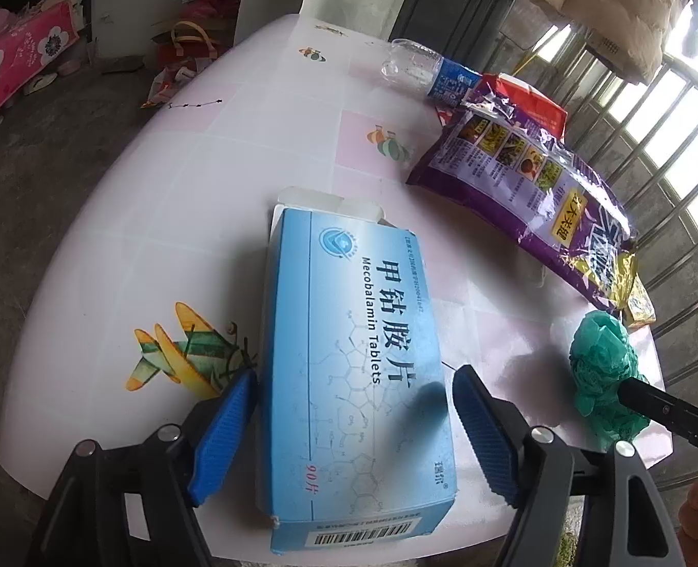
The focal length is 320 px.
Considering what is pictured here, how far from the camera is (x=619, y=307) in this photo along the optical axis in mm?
176

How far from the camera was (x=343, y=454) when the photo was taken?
0.296 ft

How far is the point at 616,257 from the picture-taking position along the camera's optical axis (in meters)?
0.190

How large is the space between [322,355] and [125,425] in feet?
0.298

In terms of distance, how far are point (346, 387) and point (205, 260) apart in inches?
3.86

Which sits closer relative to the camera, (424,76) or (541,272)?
(541,272)

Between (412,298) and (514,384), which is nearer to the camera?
(412,298)

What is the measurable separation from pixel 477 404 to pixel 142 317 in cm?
14.3

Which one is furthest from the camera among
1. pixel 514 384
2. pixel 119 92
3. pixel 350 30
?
pixel 119 92

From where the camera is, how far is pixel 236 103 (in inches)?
9.09

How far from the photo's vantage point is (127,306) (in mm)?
123

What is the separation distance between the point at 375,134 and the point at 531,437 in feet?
0.872

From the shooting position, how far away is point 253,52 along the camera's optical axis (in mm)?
307

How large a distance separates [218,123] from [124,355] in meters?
0.184

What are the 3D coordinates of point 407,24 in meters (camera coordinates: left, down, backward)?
(-0.183, -0.831, -0.747)

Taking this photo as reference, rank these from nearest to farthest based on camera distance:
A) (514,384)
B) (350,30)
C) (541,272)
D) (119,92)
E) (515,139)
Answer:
1. (514,384)
2. (515,139)
3. (541,272)
4. (350,30)
5. (119,92)

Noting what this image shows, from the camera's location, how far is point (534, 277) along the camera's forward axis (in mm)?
227

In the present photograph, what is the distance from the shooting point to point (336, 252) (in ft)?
0.437

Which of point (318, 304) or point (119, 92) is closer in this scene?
point (318, 304)

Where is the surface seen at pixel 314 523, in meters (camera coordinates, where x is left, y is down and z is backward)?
(0.011, 0.073, -0.076)

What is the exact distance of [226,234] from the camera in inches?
6.36

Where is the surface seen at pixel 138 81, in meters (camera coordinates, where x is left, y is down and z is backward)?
(0.998, -0.970, -1.019)

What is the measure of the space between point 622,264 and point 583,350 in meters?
0.109
